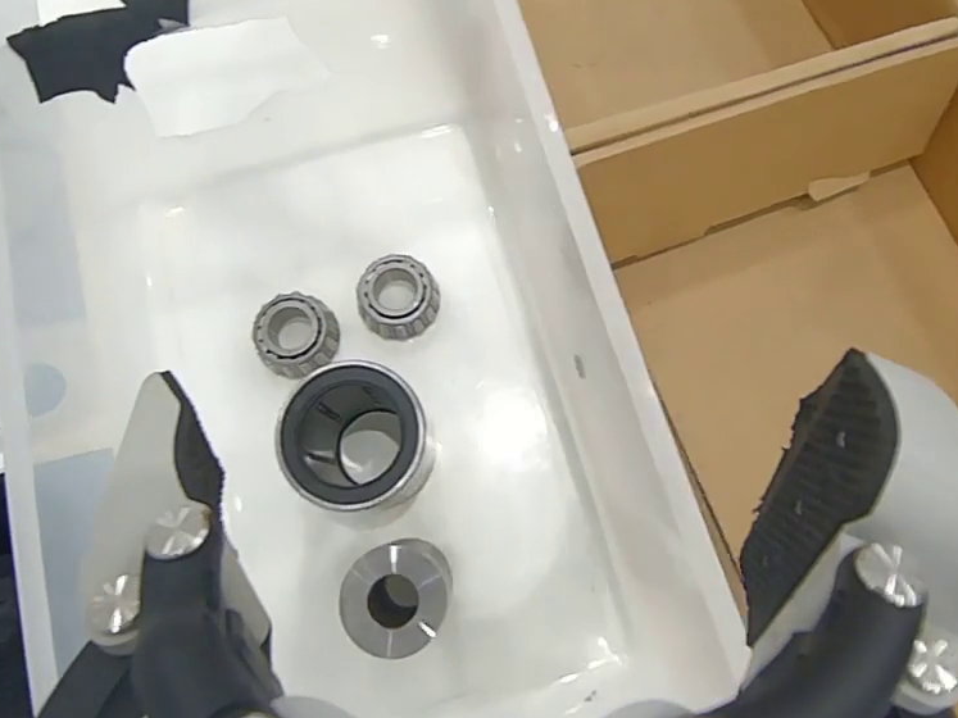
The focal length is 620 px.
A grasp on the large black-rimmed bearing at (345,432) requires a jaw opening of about 0.05 meters.
